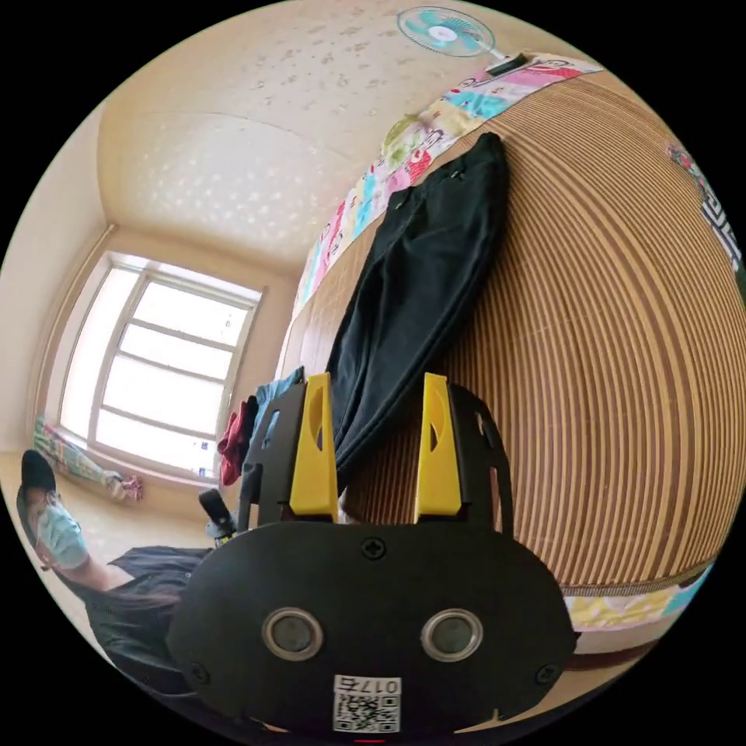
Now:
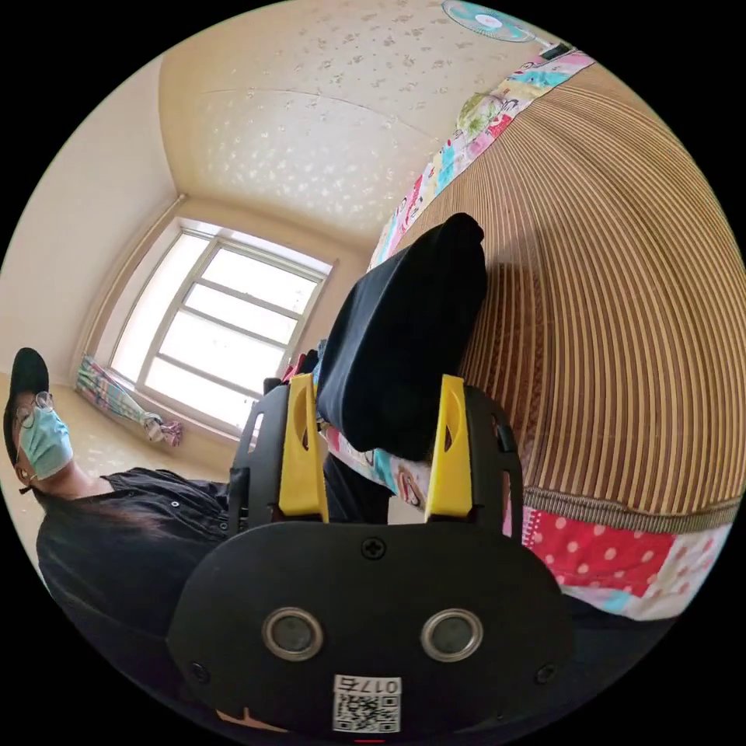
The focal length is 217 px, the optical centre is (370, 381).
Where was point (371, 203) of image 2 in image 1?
[296, 229]
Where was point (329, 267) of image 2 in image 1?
[258, 294]
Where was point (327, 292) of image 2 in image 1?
[259, 320]
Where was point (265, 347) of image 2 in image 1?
[205, 385]
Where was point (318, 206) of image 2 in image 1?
[244, 234]
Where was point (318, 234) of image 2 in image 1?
[245, 261]
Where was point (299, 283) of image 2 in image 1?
[229, 313]
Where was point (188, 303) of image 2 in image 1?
[123, 346]
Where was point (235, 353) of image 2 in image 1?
[177, 394]
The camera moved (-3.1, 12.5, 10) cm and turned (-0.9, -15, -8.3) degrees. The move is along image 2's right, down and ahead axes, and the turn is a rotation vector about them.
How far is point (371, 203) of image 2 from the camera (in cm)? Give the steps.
In image 1: (296, 229)
Lens distortion: too large to triangulate
Depth by eye ~ 136.2 cm
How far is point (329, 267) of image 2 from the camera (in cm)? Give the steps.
In image 1: (258, 294)
Lens distortion: too large to triangulate
Depth by eye ~ 186.3 cm
